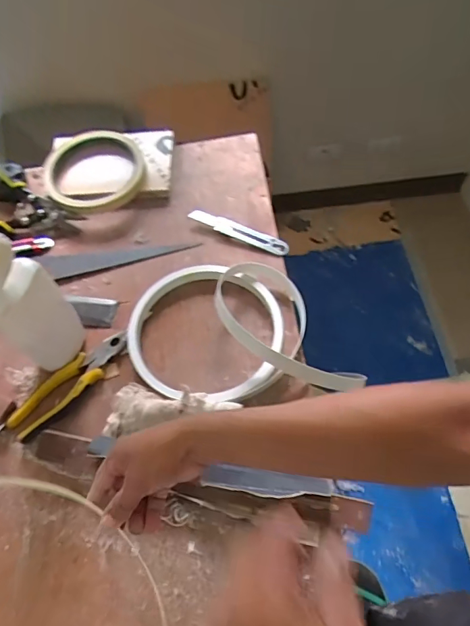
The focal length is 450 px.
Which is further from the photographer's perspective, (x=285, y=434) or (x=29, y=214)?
(x=29, y=214)

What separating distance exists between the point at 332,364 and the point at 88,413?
99.8cm

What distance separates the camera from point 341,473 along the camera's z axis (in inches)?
15.55

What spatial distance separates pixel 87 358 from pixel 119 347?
5.0 centimetres

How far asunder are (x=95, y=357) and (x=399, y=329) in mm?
1142

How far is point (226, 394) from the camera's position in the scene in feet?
2.035

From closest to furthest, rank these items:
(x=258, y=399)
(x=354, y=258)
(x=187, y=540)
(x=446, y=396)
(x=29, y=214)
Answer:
(x=446, y=396) < (x=187, y=540) < (x=258, y=399) < (x=29, y=214) < (x=354, y=258)

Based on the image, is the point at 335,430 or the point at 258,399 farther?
the point at 258,399

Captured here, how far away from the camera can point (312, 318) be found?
61.11 inches

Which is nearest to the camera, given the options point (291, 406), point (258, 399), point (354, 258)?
point (291, 406)

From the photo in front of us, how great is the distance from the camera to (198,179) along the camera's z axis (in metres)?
0.848

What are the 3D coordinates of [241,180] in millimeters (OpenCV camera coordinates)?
(12, -246, 864)

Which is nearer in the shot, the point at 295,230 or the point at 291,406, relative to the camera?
the point at 291,406

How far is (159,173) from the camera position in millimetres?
845

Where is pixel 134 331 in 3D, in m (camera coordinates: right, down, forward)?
(-0.150, 0.029, 0.669)

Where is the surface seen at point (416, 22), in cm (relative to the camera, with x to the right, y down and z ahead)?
(23.0, -36.6, 60.2)

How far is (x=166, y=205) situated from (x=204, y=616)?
637mm

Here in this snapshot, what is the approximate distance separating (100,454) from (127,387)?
0.347 feet

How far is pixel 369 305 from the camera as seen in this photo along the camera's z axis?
5.164 ft

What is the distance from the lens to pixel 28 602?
1.740 ft

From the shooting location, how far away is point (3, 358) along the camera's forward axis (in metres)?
0.692

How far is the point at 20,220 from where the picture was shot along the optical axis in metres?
0.802

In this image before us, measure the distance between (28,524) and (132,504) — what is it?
0.785 ft
